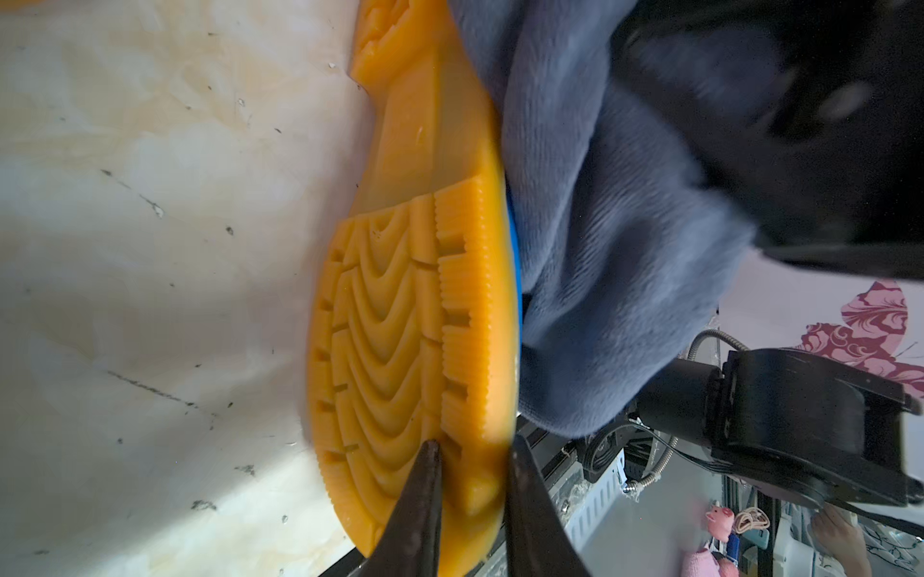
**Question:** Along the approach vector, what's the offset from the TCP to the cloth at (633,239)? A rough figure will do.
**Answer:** 2 cm.

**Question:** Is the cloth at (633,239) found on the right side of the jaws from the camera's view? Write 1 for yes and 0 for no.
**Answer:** 1

